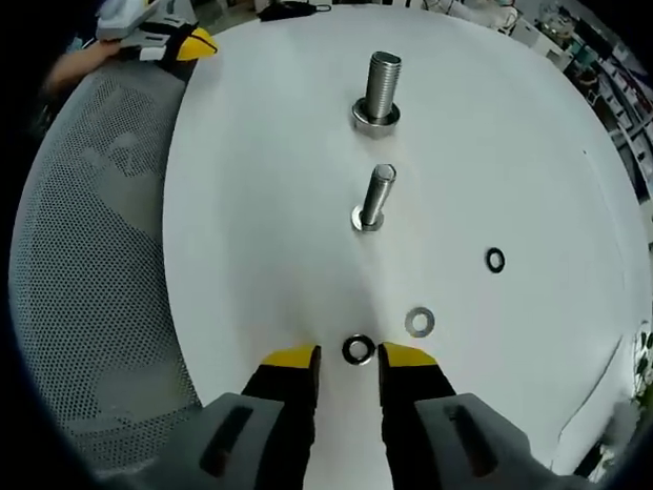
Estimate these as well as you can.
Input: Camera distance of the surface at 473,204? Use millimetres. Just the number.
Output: 138
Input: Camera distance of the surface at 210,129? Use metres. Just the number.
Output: 0.171
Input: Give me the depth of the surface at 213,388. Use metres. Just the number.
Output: 0.119
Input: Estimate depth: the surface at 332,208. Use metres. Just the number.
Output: 0.143
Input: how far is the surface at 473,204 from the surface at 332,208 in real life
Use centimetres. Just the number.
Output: 10.6
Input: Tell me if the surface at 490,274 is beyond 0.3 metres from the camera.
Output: No.
